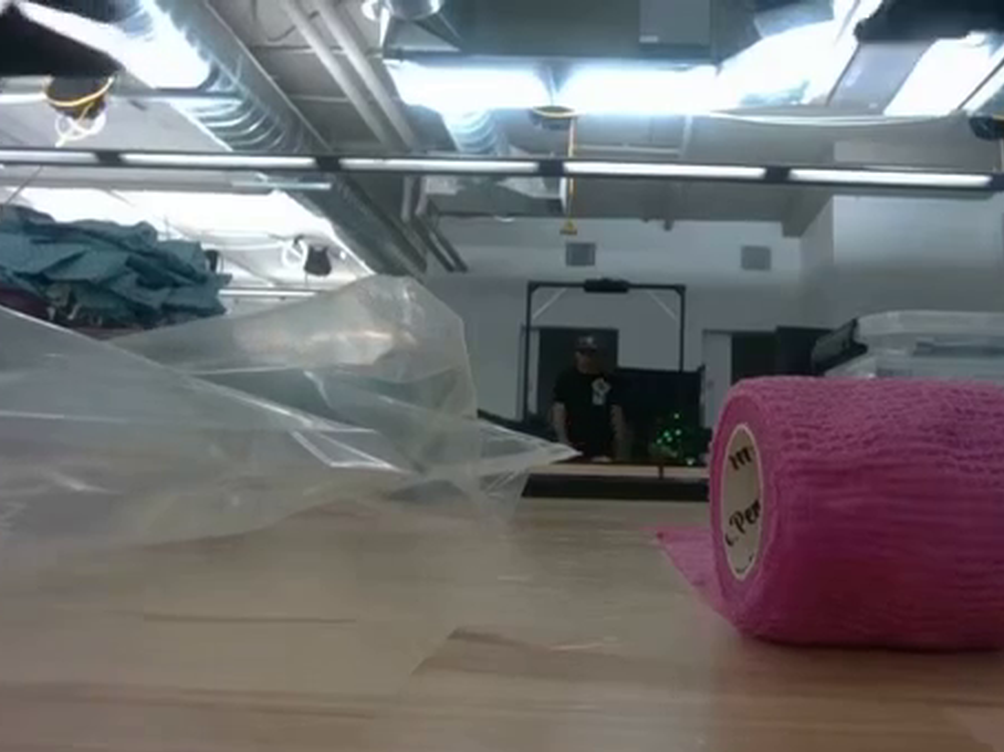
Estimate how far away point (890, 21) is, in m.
0.448
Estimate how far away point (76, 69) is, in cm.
44.1
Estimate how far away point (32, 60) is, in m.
0.430
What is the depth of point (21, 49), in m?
0.431
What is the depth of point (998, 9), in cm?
41.2
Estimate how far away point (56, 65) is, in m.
0.435
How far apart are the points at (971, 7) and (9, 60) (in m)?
0.570
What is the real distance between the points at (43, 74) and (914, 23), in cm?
53.3
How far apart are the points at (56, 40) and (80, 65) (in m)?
0.023
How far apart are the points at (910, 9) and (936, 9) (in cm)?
1.5
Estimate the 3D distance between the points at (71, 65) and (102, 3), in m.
0.048
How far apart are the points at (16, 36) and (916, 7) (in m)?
0.544
